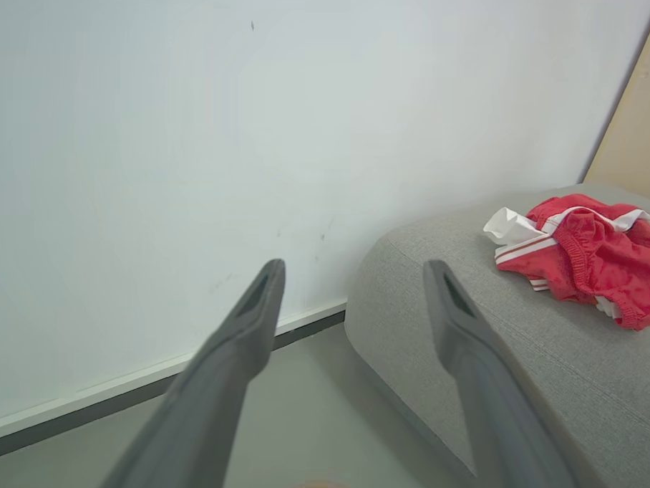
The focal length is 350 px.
- Is point [533, 140] more in the foreground than point [554, 466]?
A) Yes
B) No
- B
- From where this photo was taken, how far away is point [183, 269]?
A) 22.0 cm
B) 34.7 cm
C) 54.8 cm
- C
- Could you estimate how far point [74, 17] is from the camera?
A) 35.5 cm
B) 18.7 cm
- A
- Point [139, 231] vs point [453, 84]: is the first one farther from the camera?
A) Yes
B) No
- B
- Depth to point [590, 163], please.
A) 128.6 cm
B) 241.8 cm
C) 68.4 cm
D) 36.4 cm
- A
- Roughly how far is point [533, 140] from point [183, 269] in the actual scene?
A) 170.7 cm
B) 535.8 cm
C) 302.4 cm
D) 96.4 cm
- D
- Between point [74, 17] and point [554, 466], what's the distance?
A) 23.0 cm
B) 49.2 cm
- B
- Can you estimate how far point [453, 84] is from point [590, 163]?
A) 156.4 cm
B) 245.4 cm
C) 99.7 cm
- C
